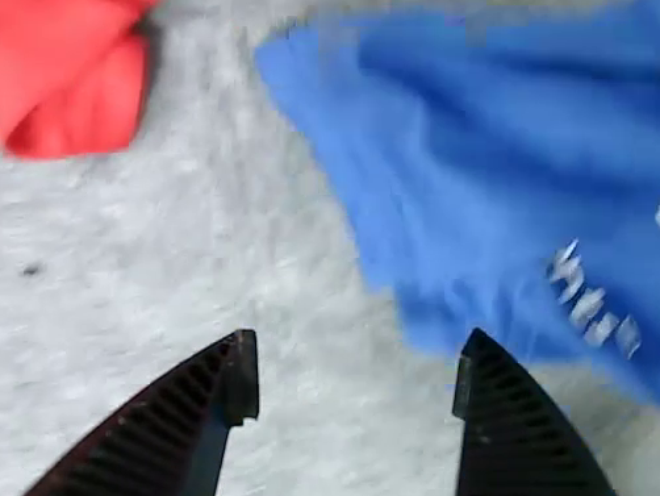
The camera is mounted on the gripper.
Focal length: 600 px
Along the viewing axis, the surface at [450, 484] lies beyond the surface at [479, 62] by 73 mm.
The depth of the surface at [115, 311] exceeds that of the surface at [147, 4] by 55 mm.
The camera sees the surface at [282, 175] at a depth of 209 mm.
